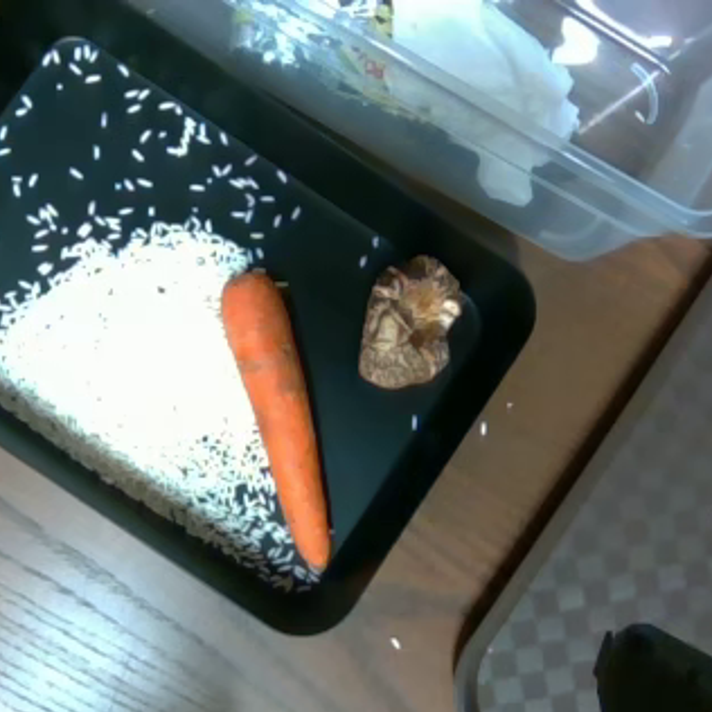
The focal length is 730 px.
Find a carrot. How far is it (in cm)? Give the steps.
Position in the image: (251, 307)
Edge pixels: (243, 276), (326, 566)
Apparent size = sqrt((326 - 243)^2 + (566 - 276)^2) = 302 px
True size: about 13.6 cm
Depth = focal length * true size / apparent size = 730 * 13.6 / 302 = 32.9 cm
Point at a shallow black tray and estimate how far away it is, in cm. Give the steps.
Position in the image: (381, 458)
Edge pixels: (51, 476), (293, 115)
Apparent size = sqrt((293 - 51)^2 + (476 - 115)^2) = 435 px
True size: about 20.1 cm
Depth = focal length * true size / apparent size = 730 * 20.1 / 435 = 33.7 cm
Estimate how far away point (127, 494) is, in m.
0.343
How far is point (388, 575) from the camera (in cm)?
34.8
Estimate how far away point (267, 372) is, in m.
0.326
